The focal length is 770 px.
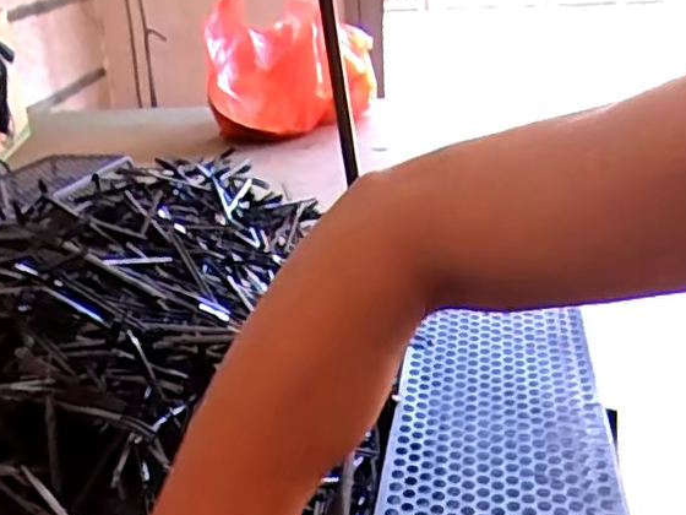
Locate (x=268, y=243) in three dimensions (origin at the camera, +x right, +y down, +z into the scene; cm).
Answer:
(-7.6, -1.4, 78.7)

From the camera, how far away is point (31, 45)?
1.649 metres

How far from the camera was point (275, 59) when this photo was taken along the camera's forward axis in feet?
4.554

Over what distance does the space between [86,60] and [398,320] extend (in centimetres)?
177.4

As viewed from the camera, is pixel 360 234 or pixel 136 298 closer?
pixel 360 234

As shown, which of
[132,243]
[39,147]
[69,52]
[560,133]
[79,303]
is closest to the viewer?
[560,133]

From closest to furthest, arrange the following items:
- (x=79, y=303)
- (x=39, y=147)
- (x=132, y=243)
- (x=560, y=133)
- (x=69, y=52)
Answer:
(x=560, y=133) < (x=79, y=303) < (x=132, y=243) < (x=39, y=147) < (x=69, y=52)

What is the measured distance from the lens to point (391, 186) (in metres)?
0.308

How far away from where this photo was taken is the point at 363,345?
300mm

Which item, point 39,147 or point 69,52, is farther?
point 69,52

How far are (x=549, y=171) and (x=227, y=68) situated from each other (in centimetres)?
112.0

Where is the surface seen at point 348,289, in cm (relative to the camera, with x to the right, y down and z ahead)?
(0.2, 1.3, 29.4)

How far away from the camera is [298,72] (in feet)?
4.604

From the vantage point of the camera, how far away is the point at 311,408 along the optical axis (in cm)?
29.3

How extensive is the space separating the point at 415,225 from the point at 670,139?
3.73 inches

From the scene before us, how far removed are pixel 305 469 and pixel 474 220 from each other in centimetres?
11.6

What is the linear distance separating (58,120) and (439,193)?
4.949 feet

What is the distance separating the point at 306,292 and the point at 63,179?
2.933ft

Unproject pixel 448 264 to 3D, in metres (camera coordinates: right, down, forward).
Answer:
(0.041, 0.003, 0.298)

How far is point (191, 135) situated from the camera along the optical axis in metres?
1.445

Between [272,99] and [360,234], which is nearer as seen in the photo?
[360,234]

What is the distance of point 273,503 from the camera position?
28.7cm

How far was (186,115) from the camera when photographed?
4.929ft
